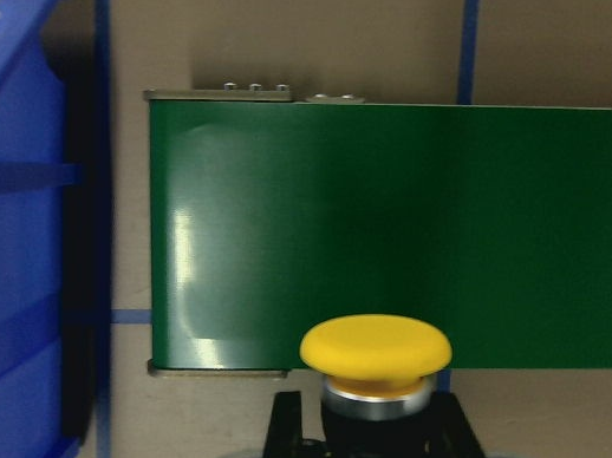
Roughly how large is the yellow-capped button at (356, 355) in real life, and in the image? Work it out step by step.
Physical size: about 4.4 cm
Edges: (301, 355), (450, 355)
Size in the image = 450 - 301 = 149 px
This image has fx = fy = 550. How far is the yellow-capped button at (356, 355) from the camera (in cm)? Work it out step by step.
Depth = focal length * physical size / size in the image = 550 * 4.4 / 149 = 16.2 cm
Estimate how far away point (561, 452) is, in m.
0.380
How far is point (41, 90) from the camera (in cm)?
30.4
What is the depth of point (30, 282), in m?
0.307
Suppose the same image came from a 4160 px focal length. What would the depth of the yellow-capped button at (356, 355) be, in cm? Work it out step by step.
Depth = focal length * physical size / size in the image = 4160 * 4.4 / 149 = 122.8 cm
